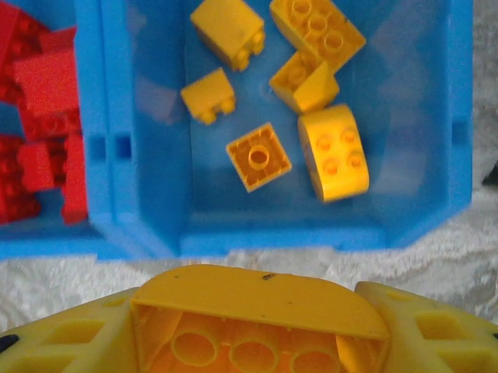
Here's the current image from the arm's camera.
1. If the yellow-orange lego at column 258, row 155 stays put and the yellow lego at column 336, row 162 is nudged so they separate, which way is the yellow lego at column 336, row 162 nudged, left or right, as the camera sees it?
Right
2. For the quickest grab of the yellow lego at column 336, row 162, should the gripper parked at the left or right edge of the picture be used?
Right
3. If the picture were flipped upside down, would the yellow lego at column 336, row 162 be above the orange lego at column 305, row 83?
Yes
